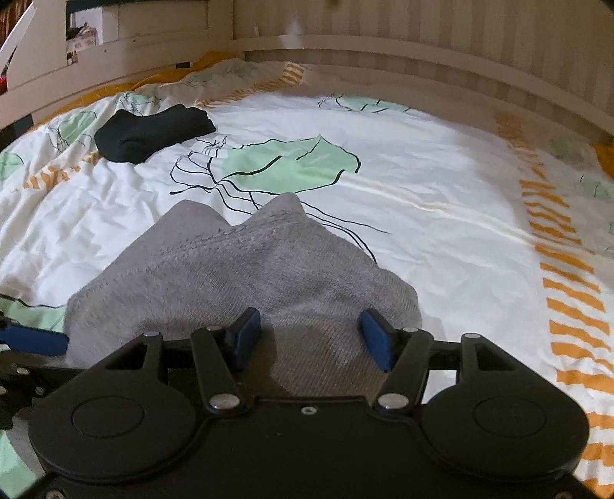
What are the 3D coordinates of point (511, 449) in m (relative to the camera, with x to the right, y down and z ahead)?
(0.038, 0.037, 0.034)

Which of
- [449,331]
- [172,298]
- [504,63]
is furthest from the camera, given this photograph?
[504,63]

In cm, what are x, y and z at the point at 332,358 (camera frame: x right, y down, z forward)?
(0.9, 4.4, 11.5)

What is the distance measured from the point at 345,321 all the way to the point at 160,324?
89 mm

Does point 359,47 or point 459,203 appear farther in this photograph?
point 359,47

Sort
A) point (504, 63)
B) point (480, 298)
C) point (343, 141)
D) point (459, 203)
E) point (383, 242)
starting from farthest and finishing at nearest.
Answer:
point (504, 63), point (343, 141), point (459, 203), point (383, 242), point (480, 298)

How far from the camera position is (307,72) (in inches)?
37.68

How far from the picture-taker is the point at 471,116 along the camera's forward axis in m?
0.671

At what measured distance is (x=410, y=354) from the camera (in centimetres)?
7.7

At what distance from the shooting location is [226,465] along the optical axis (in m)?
0.039

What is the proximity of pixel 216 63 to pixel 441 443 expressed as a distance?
133.9 centimetres

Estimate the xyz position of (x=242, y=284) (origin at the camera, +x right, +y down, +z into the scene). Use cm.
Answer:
(-3.4, 1.5, 13.8)

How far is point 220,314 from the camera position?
128mm

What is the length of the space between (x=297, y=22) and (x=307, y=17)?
0.168 ft

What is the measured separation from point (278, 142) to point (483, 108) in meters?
0.723

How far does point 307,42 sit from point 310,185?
0.976 m

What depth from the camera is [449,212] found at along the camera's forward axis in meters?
0.302

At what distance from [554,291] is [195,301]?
1.002 feet

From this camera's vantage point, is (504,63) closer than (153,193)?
No

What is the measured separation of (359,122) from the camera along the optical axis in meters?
0.549

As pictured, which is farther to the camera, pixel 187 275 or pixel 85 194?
pixel 85 194

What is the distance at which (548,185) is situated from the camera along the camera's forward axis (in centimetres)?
37.7

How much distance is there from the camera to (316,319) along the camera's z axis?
0.126 meters
